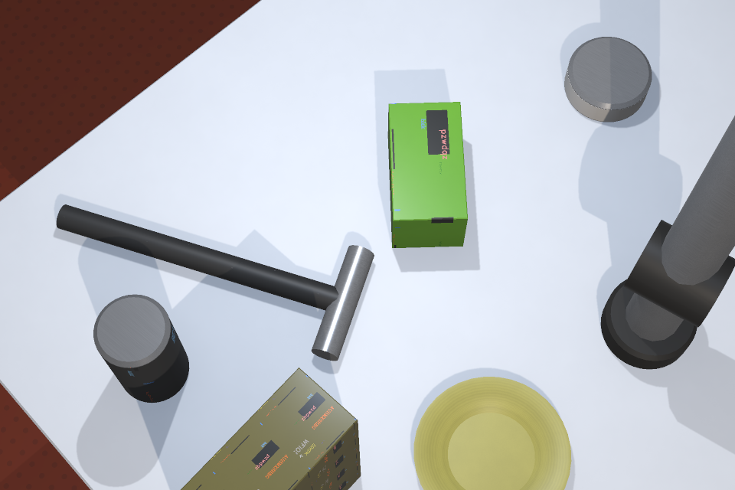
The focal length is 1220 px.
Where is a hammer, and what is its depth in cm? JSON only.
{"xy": [240, 271], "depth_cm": 116.1}
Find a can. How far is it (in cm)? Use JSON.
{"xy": [607, 79], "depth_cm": 122.7}
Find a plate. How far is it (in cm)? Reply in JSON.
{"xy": [491, 439], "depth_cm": 111.9}
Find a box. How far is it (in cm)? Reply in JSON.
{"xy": [426, 174], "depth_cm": 115.0}
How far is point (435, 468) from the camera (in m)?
1.102
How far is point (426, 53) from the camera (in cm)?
128.0
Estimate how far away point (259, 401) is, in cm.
113.8
